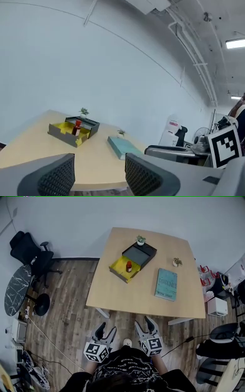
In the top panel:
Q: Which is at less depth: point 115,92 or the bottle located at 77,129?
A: The bottle located at 77,129.
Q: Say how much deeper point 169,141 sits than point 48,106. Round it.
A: 111 cm.
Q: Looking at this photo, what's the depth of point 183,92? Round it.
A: 267 cm.
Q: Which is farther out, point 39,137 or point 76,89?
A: Point 76,89.
